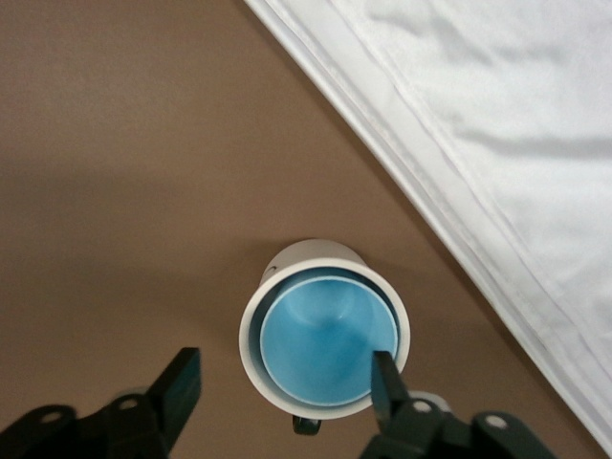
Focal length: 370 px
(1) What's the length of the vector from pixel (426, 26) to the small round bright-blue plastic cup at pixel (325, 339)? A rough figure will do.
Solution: 238 millimeters
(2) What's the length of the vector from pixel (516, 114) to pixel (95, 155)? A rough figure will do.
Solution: 315 millimeters
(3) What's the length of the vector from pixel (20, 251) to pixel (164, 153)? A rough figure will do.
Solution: 131 millimeters
